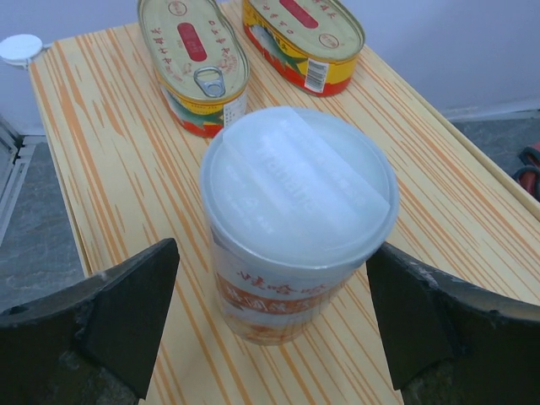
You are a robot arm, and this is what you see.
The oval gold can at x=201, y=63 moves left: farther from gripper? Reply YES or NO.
YES
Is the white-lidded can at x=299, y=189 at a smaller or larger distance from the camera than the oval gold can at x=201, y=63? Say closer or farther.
closer
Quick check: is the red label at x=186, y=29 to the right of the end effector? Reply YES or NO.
NO
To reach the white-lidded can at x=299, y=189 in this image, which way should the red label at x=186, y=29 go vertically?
down
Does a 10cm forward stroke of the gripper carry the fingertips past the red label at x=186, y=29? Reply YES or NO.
NO
